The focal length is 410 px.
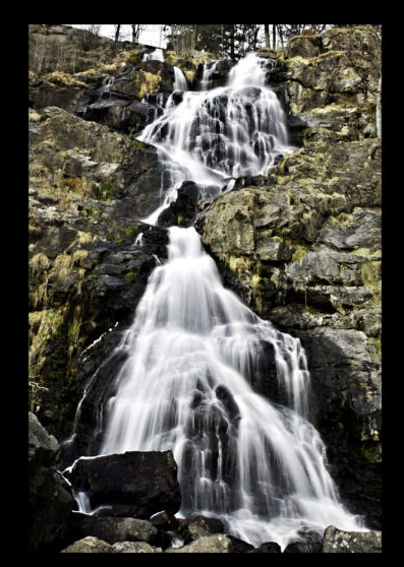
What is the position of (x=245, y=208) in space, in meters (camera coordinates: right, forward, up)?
(1.28, 11.90, 2.19)

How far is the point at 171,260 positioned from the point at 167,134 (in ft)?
28.7

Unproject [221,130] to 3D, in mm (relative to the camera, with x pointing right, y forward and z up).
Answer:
(862, 18113, 6815)

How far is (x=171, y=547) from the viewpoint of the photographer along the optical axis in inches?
202

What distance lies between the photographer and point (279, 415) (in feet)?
27.3

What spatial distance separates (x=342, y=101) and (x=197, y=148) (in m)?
7.32

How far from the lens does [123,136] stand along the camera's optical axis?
16853 millimetres

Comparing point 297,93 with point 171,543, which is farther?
point 297,93

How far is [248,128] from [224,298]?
1050 cm

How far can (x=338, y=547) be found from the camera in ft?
15.2

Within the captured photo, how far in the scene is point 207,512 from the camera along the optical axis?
6551mm

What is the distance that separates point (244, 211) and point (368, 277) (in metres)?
3.89

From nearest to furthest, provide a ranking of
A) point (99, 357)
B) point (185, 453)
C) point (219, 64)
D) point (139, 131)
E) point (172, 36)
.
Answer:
point (185, 453)
point (99, 357)
point (139, 131)
point (219, 64)
point (172, 36)

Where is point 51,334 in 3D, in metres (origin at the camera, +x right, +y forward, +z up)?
(-3.68, 9.91, -1.26)

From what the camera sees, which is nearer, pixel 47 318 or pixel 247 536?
pixel 247 536

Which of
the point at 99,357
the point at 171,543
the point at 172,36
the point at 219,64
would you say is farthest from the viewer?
the point at 172,36

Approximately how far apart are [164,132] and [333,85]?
8561 millimetres

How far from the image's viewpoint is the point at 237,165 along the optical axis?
1704 centimetres

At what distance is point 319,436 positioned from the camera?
26.5 feet

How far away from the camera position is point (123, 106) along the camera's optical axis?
19324 mm

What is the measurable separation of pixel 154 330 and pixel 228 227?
3803 millimetres

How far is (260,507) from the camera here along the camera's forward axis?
675 centimetres

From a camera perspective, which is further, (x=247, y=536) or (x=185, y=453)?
(x=185, y=453)
